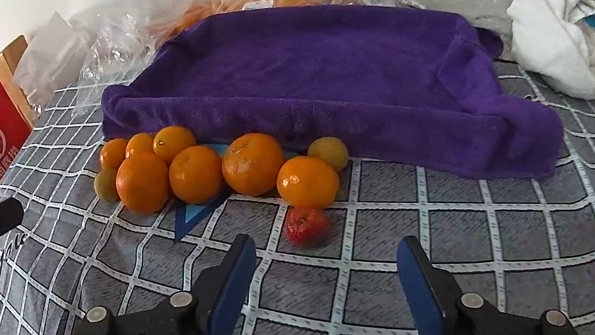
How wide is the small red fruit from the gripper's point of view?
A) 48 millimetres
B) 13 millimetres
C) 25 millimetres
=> C)
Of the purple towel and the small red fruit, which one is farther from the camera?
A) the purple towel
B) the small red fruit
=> A)
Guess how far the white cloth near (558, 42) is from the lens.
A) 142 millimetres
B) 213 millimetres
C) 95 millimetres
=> B)
